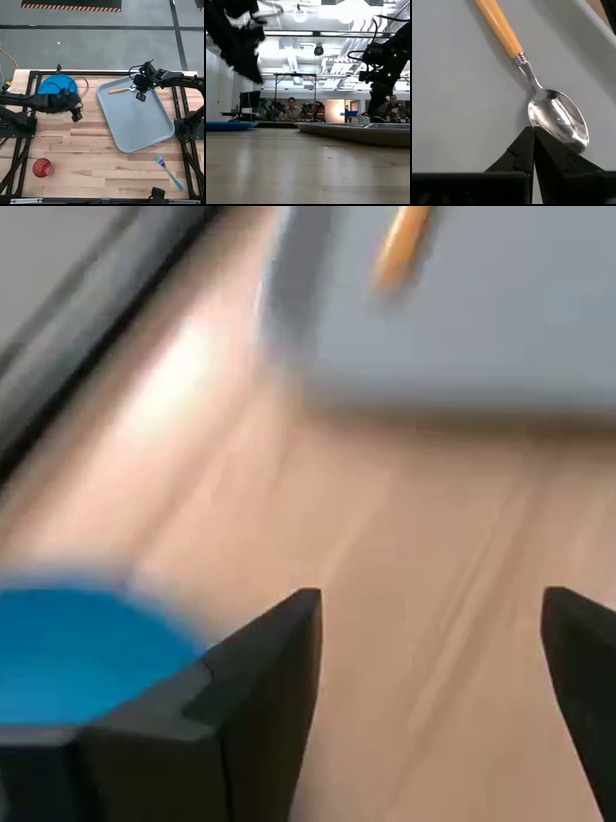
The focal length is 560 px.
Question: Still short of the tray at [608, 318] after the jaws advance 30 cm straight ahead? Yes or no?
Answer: No

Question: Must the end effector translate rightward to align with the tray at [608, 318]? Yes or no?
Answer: Yes

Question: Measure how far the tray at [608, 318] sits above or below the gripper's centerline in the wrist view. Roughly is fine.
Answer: Up 6 cm

